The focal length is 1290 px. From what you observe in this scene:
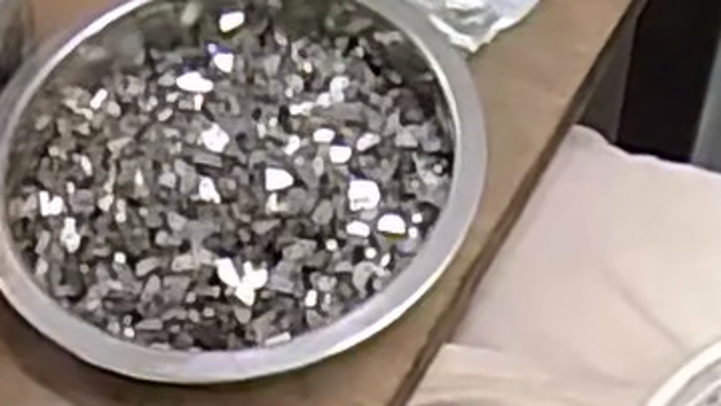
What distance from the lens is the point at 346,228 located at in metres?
0.303

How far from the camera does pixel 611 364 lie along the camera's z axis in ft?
1.109

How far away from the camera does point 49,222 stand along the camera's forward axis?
327mm

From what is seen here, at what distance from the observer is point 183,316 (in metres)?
0.296

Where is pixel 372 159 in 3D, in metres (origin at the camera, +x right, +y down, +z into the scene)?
(0.003, -0.011, 0.322)

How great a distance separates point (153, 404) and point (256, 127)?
0.232 ft

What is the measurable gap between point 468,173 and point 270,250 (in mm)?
51

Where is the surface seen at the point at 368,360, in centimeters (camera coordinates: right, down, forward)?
(0.2, 3.8, 31.1)

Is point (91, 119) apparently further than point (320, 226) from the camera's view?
Yes

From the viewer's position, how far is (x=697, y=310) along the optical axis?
35.0 cm

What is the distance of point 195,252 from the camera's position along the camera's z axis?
0.980 feet

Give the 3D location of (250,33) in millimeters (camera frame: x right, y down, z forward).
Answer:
(-31, -48, 365)

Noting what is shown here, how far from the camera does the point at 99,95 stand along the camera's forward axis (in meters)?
0.351

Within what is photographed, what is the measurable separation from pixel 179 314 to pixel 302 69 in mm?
76

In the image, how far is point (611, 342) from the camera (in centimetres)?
34.5

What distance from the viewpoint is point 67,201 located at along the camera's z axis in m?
0.329

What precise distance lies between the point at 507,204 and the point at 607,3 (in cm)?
7.6

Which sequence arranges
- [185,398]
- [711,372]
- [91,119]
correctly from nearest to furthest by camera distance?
[711,372]
[185,398]
[91,119]

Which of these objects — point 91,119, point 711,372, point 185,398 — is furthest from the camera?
point 91,119

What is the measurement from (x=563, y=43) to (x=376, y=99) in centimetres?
6.2

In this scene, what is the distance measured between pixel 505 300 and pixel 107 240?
0.113 metres
